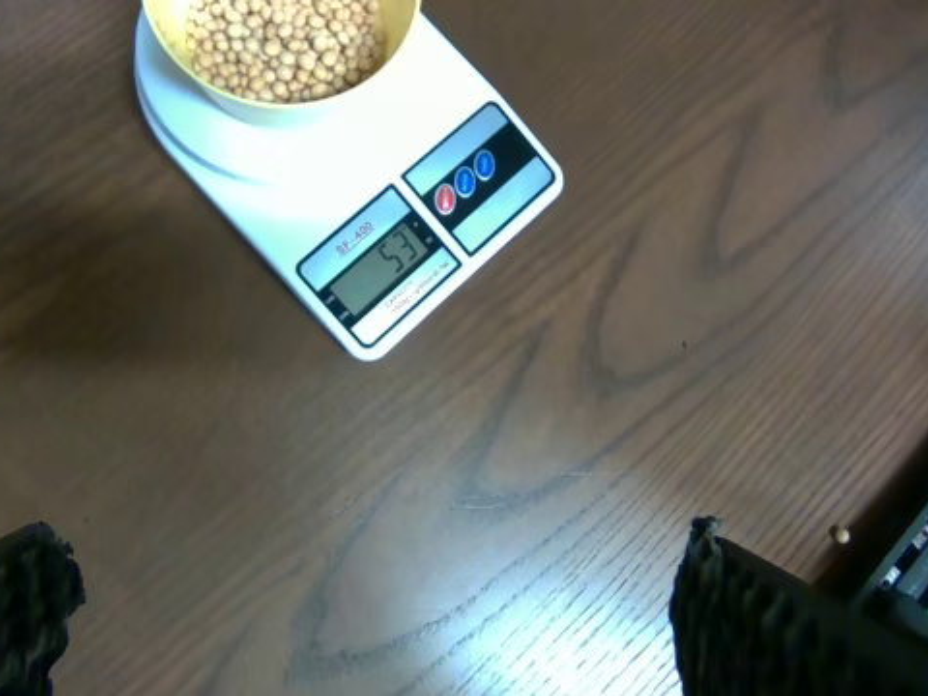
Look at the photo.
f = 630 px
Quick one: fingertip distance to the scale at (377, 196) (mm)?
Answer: 252
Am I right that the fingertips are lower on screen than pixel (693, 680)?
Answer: no
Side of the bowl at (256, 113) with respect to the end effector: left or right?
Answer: left
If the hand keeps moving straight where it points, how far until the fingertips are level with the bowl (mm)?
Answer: 216
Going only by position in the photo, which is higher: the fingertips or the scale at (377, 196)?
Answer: the scale at (377, 196)
